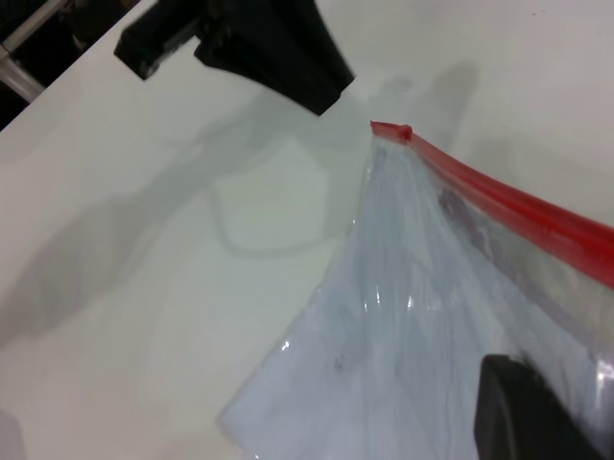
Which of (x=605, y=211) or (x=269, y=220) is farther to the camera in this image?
(x=269, y=220)

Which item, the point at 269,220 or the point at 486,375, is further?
the point at 269,220

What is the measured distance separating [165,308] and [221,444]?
12.9 cm

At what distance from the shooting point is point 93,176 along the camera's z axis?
616 mm

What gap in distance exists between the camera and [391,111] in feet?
1.467

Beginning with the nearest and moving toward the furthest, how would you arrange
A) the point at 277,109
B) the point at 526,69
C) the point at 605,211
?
the point at 605,211
the point at 526,69
the point at 277,109

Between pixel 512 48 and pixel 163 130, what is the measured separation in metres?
0.338

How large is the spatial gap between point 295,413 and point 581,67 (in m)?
0.289

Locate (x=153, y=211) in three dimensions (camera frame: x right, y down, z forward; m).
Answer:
(-0.136, -0.022, 0.537)

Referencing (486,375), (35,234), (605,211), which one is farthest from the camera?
(35,234)

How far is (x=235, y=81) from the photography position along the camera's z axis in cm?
56.8

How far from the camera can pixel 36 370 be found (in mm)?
511

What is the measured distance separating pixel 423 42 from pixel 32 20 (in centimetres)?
115.4

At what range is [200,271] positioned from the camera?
0.469 m

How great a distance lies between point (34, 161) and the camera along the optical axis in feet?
2.283

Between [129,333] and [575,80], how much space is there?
37.7 cm

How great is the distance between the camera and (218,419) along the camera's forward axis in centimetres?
39.4

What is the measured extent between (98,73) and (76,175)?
160mm

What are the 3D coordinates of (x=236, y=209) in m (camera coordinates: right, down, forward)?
(-0.054, -0.021, 0.483)

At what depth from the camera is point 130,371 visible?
45.5cm

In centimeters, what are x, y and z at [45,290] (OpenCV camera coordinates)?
(-24.4, 5.3, 56.1)

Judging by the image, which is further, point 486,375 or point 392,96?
point 392,96

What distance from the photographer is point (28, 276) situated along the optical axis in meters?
0.586
